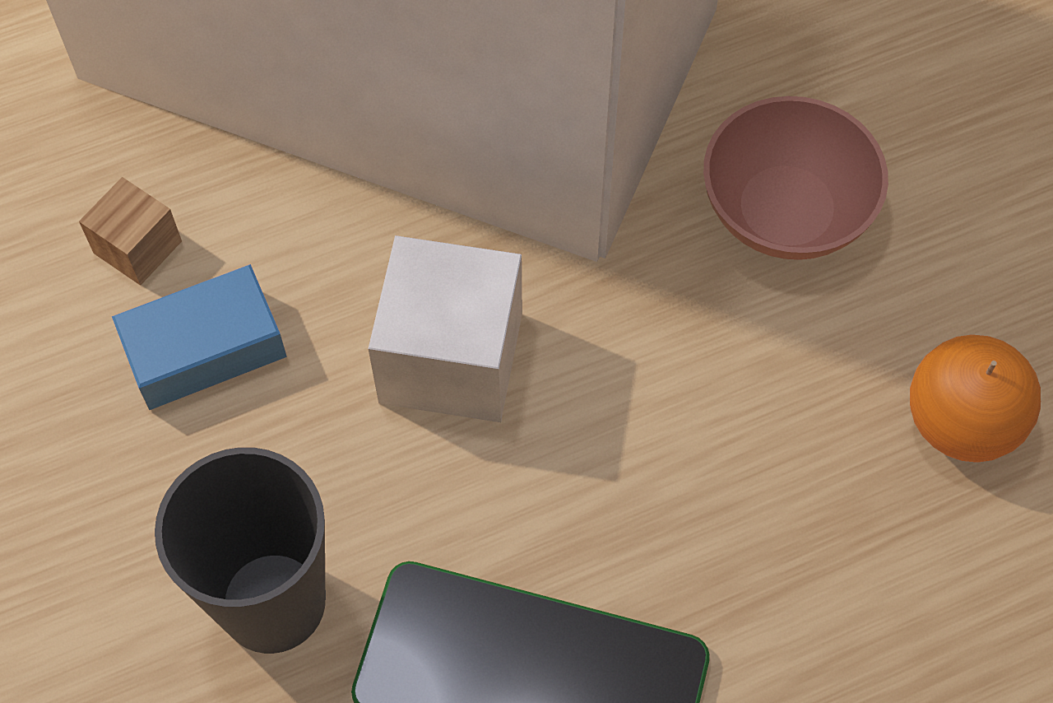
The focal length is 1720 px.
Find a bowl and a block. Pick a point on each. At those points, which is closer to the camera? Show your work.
Bowl: at (795, 177), depth ≈ 90.6 cm
Block: at (447, 328), depth ≈ 80.2 cm
Comparison: 80.2 < 90.6
Answer: block
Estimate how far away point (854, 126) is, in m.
0.88
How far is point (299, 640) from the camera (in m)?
0.79
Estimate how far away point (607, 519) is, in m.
0.82
